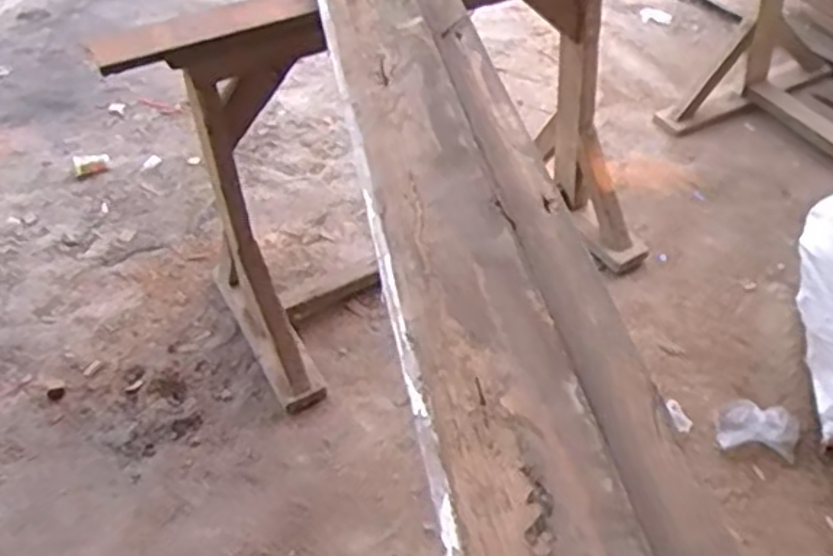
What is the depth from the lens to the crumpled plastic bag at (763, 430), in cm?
163.9
